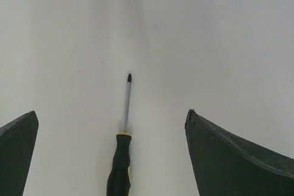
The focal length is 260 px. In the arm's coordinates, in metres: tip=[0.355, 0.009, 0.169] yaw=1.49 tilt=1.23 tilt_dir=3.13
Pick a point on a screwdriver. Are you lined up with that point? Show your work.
Screwdriver: at (123, 143)
Going straight down, the gripper lands at: (137, 147)
Offset right in the image ~ -0.014 m
Offset up in the image ~ 0.004 m
Image right, in the arm's axes = (cos(yaw), sin(yaw)) = (cos(1.49), sin(1.49)) = (0.081, 0.997)
Image up, in the arm's axes = (-sin(yaw), cos(yaw)) = (-0.997, 0.081)
Move = offset right * image right + offset up * image up = -0.014 * (0.081, 0.997) + 0.004 * (-0.997, 0.081) = (-0.005, -0.014) m
New position = tip + move = (0.355, 0.009) + (-0.005, -0.014) = (0.350, -0.005) m
Length of the move = sqrt((-0.005)**2 + (-0.014)**2) = 0.015 m
Lined up (within 0.02 m)? 0.015 < 0.02, so yes
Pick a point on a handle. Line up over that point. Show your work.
Handle: at (119, 176)
Going straight down, the gripper lands at: (137, 147)
Offset right in the image ~ -0.019 m
Offset up in the image ~ -0.031 m
Image right, in the arm's axes = (cos(yaw), sin(yaw)) = (cos(1.49), sin(1.49)) = (0.081, 0.997)
Image up, in the arm's axes = (-sin(yaw), cos(yaw)) = (-0.997, 0.081)
Move = offset right * image right + offset up * image up = -0.019 * (0.081, 0.997) + (-0.031) * (-0.997, 0.081) = (0.029, -0.021) m
New position = tip + move = (0.355, 0.009) + (0.029, -0.021) = (0.384, -0.012) m
Length of the move = sqrt(0.029**2 + (-0.021)**2) = 0.036 m
Lined up before the move (within 0.02 m)? 0.036 >= 0.02, so no
